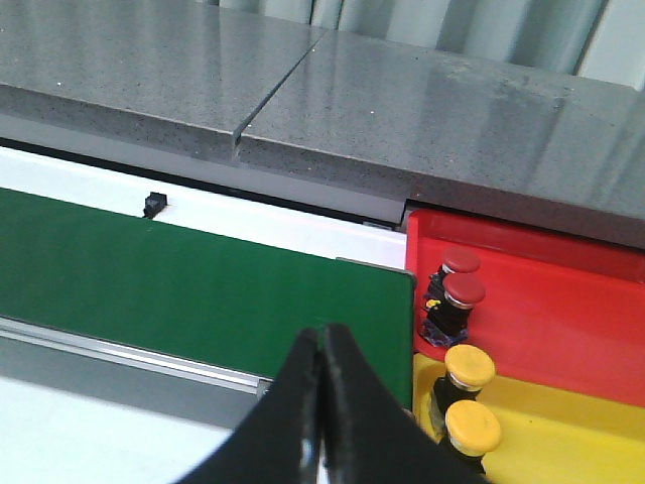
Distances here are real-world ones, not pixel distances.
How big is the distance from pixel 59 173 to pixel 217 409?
0.425 metres

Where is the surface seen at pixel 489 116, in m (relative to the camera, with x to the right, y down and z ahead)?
(0.266, -0.178, 0.780)

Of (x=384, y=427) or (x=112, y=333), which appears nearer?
(x=384, y=427)

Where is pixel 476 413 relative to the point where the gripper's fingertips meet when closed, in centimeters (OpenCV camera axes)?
(10.3, 9.2, 22.2)

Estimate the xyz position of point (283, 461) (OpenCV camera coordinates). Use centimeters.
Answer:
(-0.5, 3.0, 6.5)

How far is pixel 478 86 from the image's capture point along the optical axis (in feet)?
2.970

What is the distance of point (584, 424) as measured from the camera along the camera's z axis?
42.8cm

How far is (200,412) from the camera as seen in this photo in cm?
39.7

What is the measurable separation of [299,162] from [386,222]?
0.462 ft

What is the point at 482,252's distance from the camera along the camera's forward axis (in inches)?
24.75

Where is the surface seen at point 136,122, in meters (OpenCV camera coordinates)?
(-0.228, -0.135, 0.623)

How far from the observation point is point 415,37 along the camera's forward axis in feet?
3.685

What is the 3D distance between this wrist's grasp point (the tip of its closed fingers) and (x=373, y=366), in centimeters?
26.9

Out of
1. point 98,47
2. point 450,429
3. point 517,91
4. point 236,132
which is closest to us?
point 450,429

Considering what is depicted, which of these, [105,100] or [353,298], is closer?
[353,298]

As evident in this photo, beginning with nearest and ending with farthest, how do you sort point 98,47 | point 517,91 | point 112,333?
1. point 112,333
2. point 98,47
3. point 517,91

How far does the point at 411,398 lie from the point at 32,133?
611 millimetres

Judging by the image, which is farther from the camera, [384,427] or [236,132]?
[236,132]

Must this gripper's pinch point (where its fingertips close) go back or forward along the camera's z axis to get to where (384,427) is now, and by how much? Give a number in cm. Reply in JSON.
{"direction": "back", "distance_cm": 4.3}

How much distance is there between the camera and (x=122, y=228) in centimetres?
46.5

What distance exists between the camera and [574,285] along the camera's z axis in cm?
59.6

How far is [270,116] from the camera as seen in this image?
2.175ft

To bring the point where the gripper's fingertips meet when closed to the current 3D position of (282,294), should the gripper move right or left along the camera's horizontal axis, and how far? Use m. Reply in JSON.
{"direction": "left", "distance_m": 0.034}

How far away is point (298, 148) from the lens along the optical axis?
604 mm

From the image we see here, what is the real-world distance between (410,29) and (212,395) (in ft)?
3.160

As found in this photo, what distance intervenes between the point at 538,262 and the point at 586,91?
0.521m

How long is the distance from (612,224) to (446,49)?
69.3 cm
